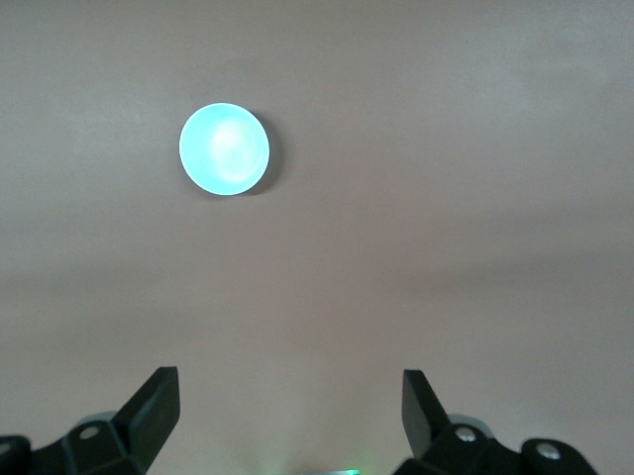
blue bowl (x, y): (225,148)
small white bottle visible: 0.
